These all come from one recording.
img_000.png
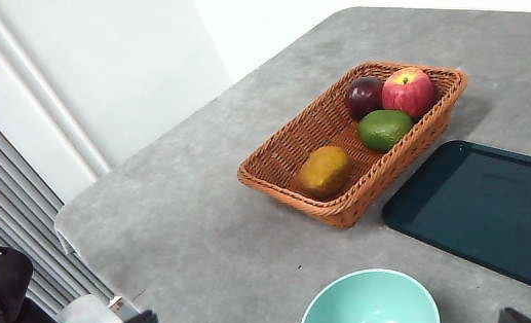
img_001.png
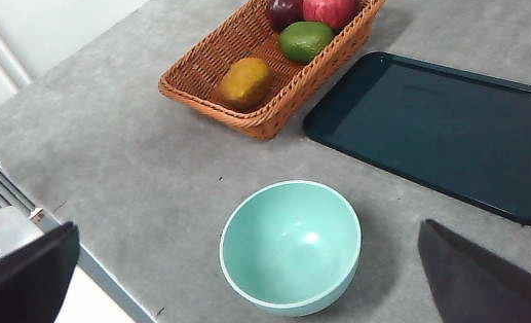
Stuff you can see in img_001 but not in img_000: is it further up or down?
down

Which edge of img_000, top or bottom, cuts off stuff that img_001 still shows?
bottom

